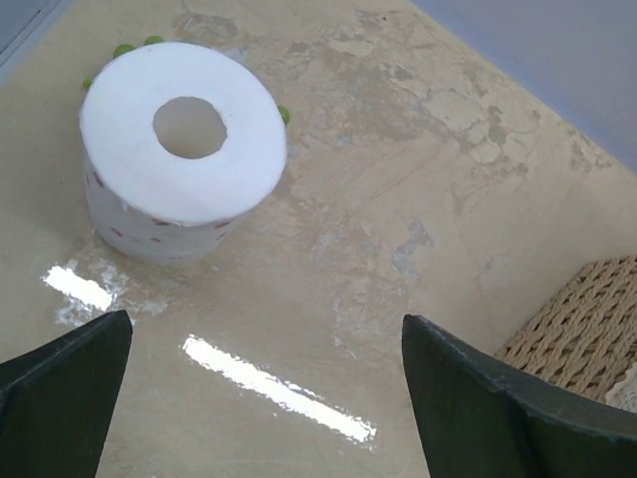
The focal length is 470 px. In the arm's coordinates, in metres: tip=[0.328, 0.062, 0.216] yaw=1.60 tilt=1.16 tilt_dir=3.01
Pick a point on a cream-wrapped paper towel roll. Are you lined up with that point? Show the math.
Cream-wrapped paper towel roll: pixel (183, 128)
Spot straight below the gripper: (173, 358)
Offset right in the image: about -0.018 m (measured in the arm's xy plane; from this camera angle, the point appears right of the landing spot)
Offset up in the image: about 0.120 m
Image right, in the arm's axes = (cos(yaw), sin(yaw)) = (cos(1.60), sin(1.60)) = (-0.029, 1.000)
Image up, in the arm's axes = (-sin(yaw), cos(yaw)) = (-1.000, -0.029)
Move = offset right * image right + offset up * image up = -0.018 * (-0.029, 1.000) + 0.120 * (-1.000, -0.029) = (-0.119, -0.021) m
Goal = tip + move = (0.328, 0.062) + (-0.119, -0.021) = (0.209, 0.041) m
Length of the move = sqrt((-0.119)^2 + (-0.021)^2) = 0.121 m
Lined up (within 0.02 m)? 0.121 >= 0.02, so no
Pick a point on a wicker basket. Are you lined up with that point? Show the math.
Wicker basket: pixel (600, 326)
Spot straight below the gripper: (173, 358)
Offset right in the image: about 0.325 m
Offset up in the image: about 0.027 m
Image right, in the arm's axes = (cos(yaw), sin(yaw)) = (cos(1.60), sin(1.60)) = (-0.029, 1.000)
Image up, in the arm's axes = (-sin(yaw), cos(yaw)) = (-1.000, -0.029)
Move = offset right * image right + offset up * image up = 0.325 * (-0.029, 1.000) + 0.027 * (-1.000, -0.029) = (-0.036, 0.324) m
Goal = tip + move = (0.328, 0.062) + (-0.036, 0.324) = (0.292, 0.386) m
Length of the move = sqrt((-0.036)^2 + 0.324^2) = 0.326 m
Lined up (within 0.02 m)? 0.326 >= 0.02, so no
